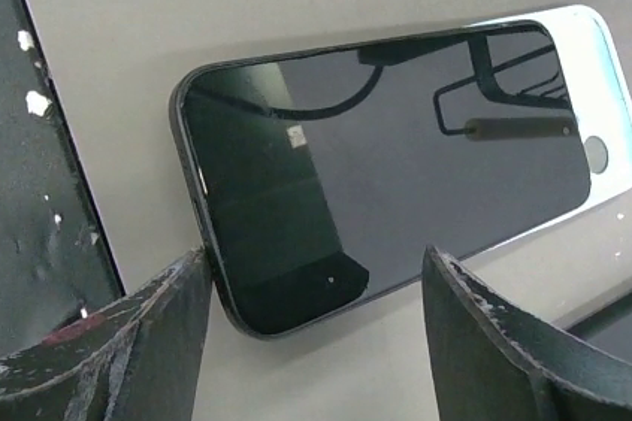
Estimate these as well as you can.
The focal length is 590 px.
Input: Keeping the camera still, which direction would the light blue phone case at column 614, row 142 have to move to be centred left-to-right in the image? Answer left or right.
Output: left
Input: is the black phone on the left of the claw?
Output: no
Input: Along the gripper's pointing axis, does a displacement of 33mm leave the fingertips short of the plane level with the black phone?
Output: yes
